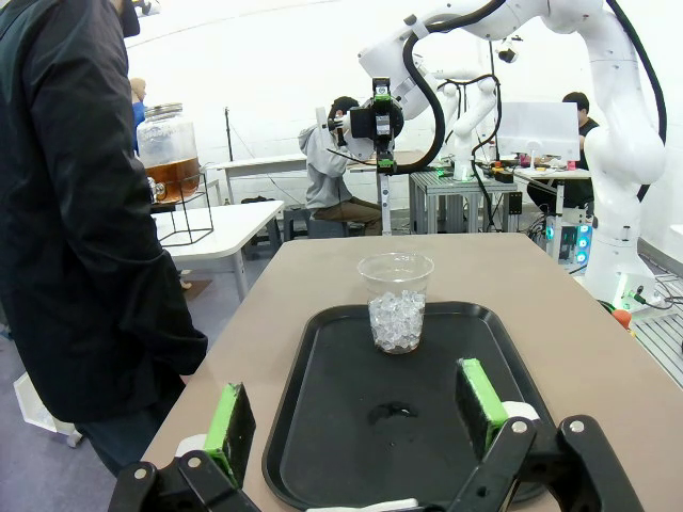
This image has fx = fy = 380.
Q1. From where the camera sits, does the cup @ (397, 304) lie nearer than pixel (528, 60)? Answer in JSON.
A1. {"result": true}

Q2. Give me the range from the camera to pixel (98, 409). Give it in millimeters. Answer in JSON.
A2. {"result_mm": 430}

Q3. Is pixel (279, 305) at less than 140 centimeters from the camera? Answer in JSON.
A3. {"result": true}

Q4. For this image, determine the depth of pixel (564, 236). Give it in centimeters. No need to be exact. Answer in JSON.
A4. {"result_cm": 255}

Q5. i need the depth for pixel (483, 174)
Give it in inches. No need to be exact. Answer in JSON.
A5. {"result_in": 97}

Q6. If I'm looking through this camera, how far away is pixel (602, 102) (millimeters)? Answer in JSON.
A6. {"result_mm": 600}

